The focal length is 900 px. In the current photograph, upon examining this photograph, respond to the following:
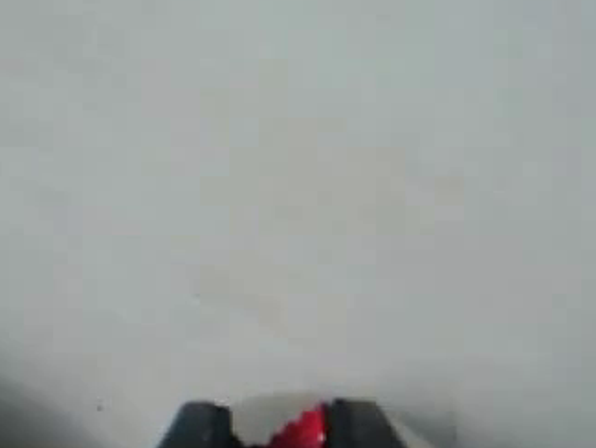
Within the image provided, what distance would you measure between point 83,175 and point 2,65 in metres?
0.03

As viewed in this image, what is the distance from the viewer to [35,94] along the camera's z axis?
0.676 ft

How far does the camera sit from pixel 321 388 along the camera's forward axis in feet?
0.69

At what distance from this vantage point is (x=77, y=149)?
0.21m

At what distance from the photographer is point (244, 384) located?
20.7 cm

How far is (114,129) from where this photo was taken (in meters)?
0.21

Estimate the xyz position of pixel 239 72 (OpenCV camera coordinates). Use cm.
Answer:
(-1.4, -3.6, 21.2)

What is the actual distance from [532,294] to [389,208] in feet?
0.13

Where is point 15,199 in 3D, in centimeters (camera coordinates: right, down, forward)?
(-6.4, -0.6, 20.4)

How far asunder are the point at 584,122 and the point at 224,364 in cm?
10.5

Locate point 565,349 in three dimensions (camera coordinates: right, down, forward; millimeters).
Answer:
(64, 30, 218)

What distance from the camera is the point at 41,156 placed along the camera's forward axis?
0.20m

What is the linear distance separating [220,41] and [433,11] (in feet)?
0.17

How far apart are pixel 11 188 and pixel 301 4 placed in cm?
8.0

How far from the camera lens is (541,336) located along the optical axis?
217mm

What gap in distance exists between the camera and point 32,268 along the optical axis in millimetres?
203

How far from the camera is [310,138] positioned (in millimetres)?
213
